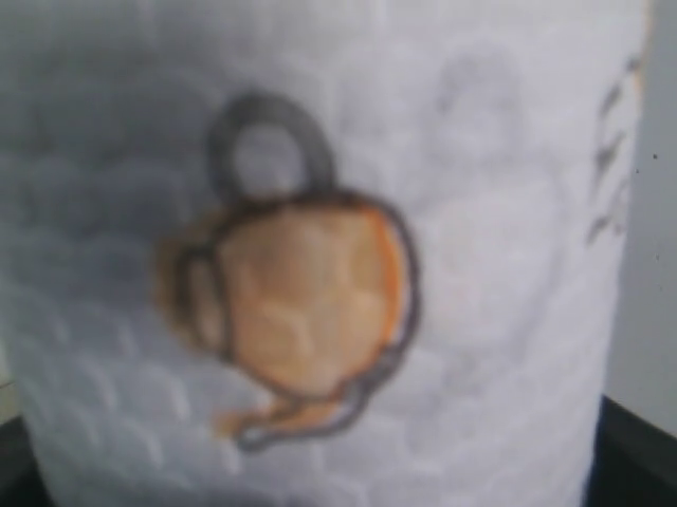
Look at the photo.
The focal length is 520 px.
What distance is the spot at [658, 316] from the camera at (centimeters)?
About 32.4 cm.
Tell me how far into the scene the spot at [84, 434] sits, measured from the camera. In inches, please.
About 2.4 in.
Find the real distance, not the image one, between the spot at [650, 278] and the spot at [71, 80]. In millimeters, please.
About 347 mm.
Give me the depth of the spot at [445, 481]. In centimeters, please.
About 6.3 cm.
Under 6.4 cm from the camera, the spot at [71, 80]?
Yes.
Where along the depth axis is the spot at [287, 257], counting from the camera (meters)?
About 0.053 m.
